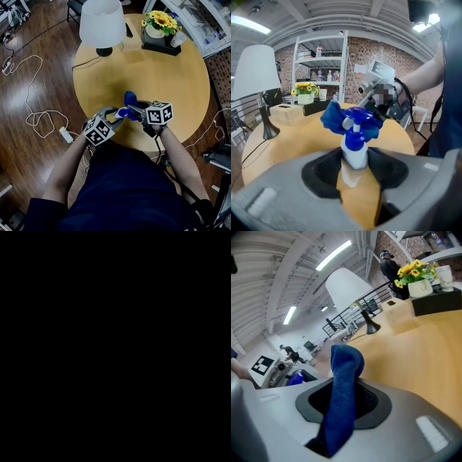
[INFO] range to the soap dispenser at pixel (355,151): 0.3 ft
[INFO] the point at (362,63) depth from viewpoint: 4.5 ft
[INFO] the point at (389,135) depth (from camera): 1.0 ft
